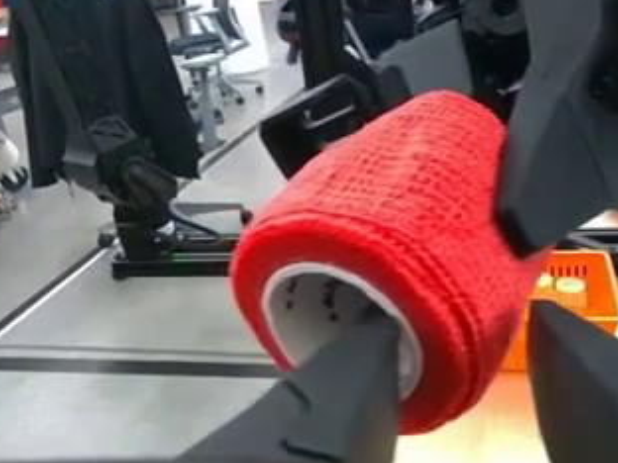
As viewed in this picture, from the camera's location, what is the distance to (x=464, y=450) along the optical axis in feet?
1.413

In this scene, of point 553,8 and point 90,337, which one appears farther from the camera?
point 90,337

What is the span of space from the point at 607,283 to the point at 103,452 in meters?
1.659

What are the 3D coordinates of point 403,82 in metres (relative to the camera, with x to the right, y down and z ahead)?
(0.027, -0.043, 0.182)

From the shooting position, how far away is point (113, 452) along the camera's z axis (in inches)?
72.44

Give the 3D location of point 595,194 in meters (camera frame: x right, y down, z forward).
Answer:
(0.057, -0.007, 0.120)

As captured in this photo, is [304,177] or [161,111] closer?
[304,177]

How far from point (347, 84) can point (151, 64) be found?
2354mm

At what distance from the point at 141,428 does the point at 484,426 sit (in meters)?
1.623

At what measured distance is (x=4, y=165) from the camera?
3.798 metres

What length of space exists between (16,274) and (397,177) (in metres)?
3.273

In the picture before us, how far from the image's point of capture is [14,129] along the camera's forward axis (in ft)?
13.528

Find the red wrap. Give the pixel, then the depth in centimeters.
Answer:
(484, 331), 9.9 centimeters

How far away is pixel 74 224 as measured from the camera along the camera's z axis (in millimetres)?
3590

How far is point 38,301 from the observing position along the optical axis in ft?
9.204

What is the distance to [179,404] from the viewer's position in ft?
6.490

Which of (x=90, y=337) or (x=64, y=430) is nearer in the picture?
(x=64, y=430)

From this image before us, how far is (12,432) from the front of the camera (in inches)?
79.11
